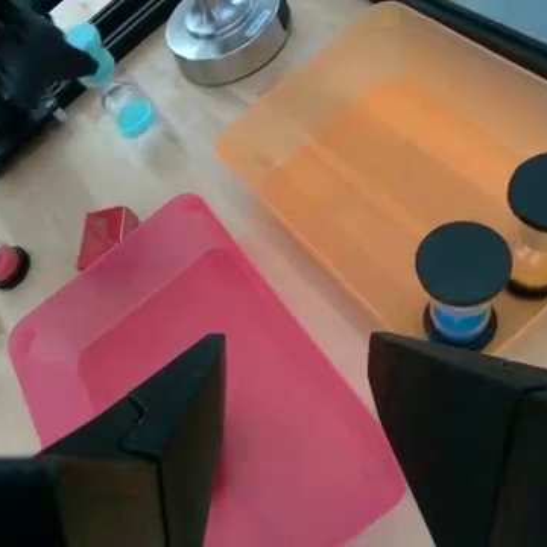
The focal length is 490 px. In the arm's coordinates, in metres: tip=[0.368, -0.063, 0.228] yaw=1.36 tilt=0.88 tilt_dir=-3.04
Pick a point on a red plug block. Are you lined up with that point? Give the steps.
Red plug block: at (110, 222)
Where the gripper would land, going straight down: (408, 463)
Gap right in the picture ≈ -0.231 m
Gap up in the picture ≈ 0.208 m
Picture right, in the arm's axes = (cos(yaw), sin(yaw)) = (cos(1.36), sin(1.36)) = (0.209, 0.978)
Picture up, in the arm's axes = (-sin(yaw), cos(yaw)) = (-0.978, 0.209)
Move = gap right × picture right + gap up × picture up = -0.231 × (0.209, 0.978) + 0.208 × (-0.978, 0.209) = (-0.252, -0.182) m
Target = tip + move = (0.368, -0.063) + (-0.252, -0.182) = (0.116, -0.245) m
Distance to move = √((-0.252)² + (-0.182)²) = 0.311 m
Lined up (within 0.02 m)? 0.311 ≥ 0.02, so no
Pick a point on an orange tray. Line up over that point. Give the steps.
Orange tray: at (383, 143)
Where the gripper would land, going straight down: (408, 463)
Gap right in the picture ≈ 0.013 m, ignoring height (the point only appears left of the landing spot because of the viewpoint)
Gap up in the picture ≈ 0.252 m
Picture right, in the arm's axes = (cos(yaw), sin(yaw)) = (cos(1.36), sin(1.36)) = (0.209, 0.978)
Picture up, in the arm's axes = (-sin(yaw), cos(yaw)) = (-0.978, 0.209)
Move = gap right × picture right + gap up × picture up = 0.013 × (0.209, 0.978) + 0.252 × (-0.978, 0.209) = (-0.244, 0.065) m
Target = tip + move = (0.368, -0.063) + (-0.244, 0.065) = (0.124, 0.002) m
Distance to move = √((-0.244)² + 0.065²) = 0.253 m
Lined up to begin with (within 0.02 m)? 0.253 ≥ 0.02, so no
